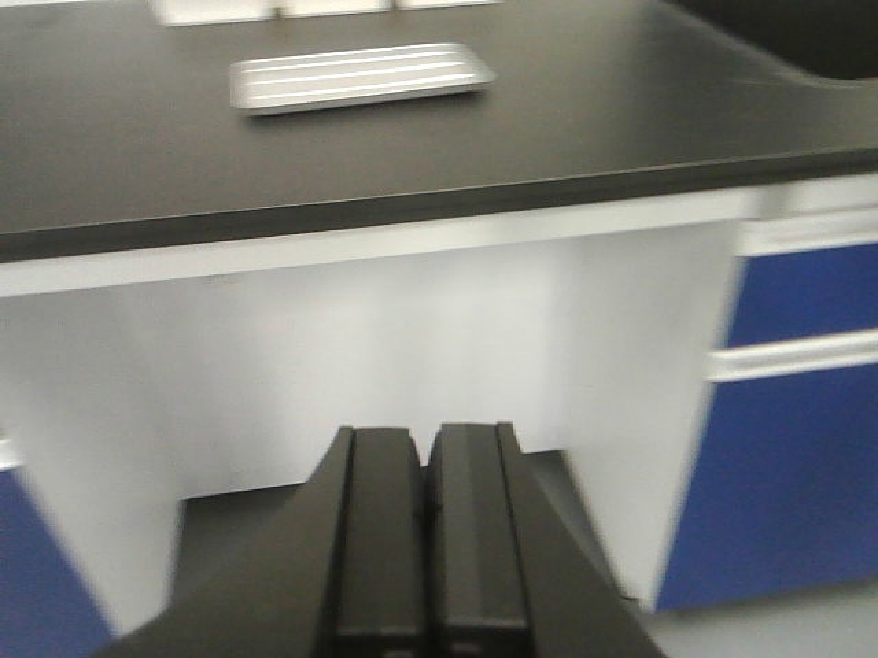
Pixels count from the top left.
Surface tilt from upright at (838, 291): 1 deg
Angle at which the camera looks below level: 39 deg
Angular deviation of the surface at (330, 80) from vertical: 90 deg
